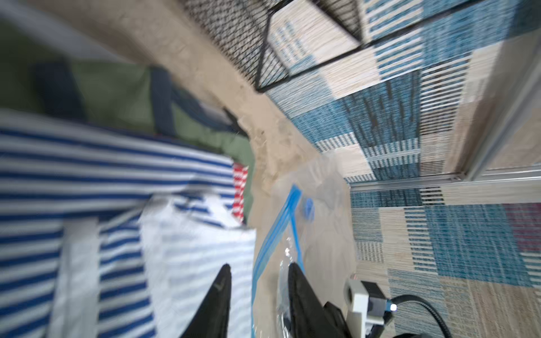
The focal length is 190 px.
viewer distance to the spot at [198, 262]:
157 mm
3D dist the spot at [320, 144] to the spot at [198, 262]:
502 mm
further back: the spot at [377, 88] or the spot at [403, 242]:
the spot at [403, 242]
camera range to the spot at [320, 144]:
580 mm
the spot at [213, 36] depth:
281 mm
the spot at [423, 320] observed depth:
621 mm
